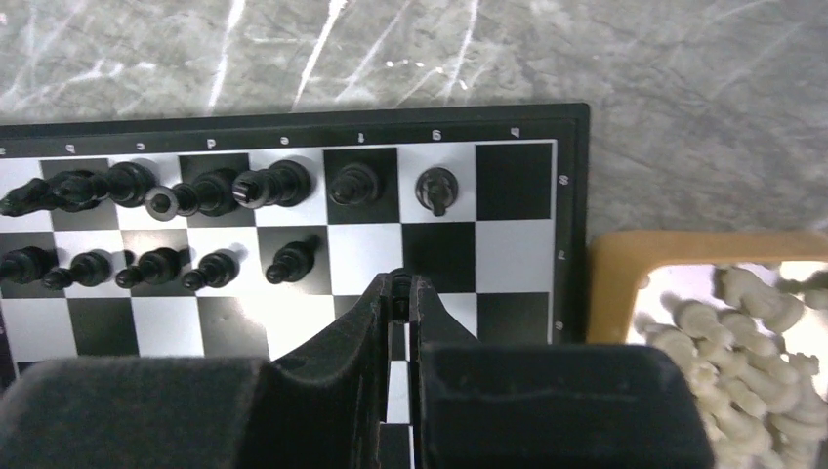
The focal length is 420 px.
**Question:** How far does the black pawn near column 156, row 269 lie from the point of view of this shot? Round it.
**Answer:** 18 cm

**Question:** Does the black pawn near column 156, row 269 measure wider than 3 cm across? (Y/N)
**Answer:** N

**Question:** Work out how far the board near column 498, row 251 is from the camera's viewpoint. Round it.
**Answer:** 18 cm

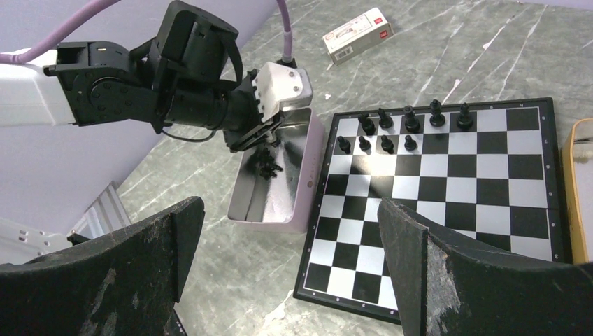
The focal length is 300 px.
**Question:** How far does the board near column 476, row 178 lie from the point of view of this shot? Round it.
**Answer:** 35 cm

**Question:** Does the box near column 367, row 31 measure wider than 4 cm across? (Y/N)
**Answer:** Y

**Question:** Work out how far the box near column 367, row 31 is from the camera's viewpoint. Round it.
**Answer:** 52 cm

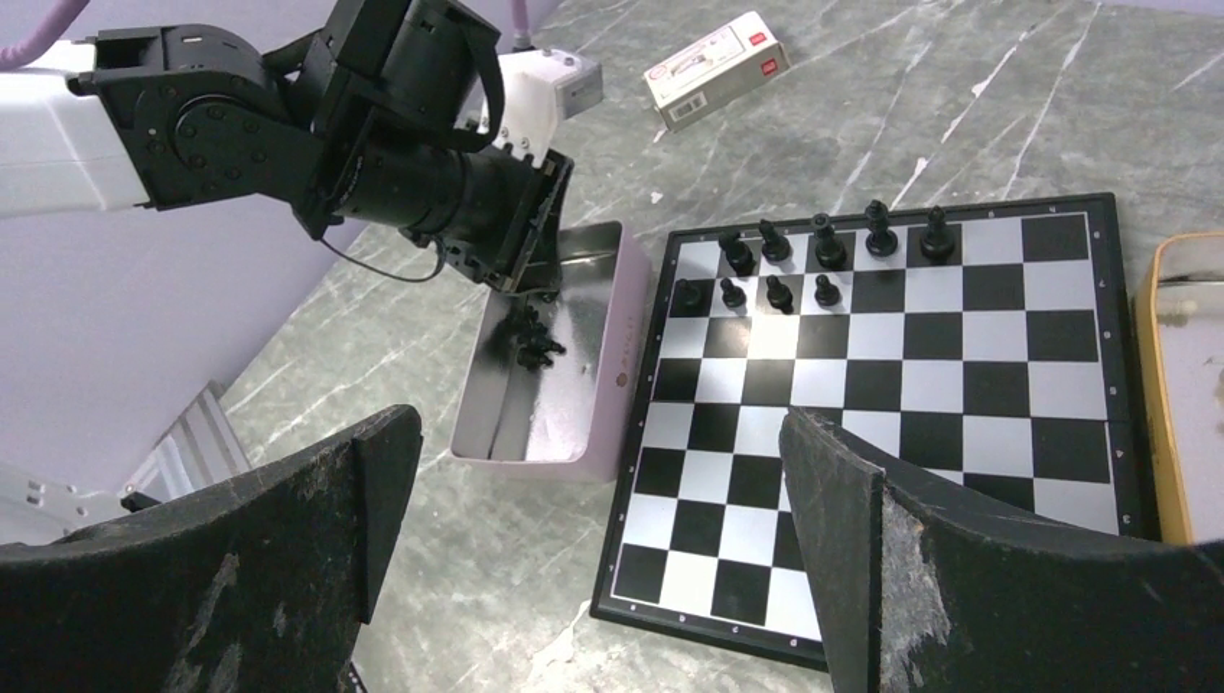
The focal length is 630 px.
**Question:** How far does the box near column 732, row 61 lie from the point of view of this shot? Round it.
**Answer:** 52 cm

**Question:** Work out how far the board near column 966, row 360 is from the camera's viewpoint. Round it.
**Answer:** 35 cm

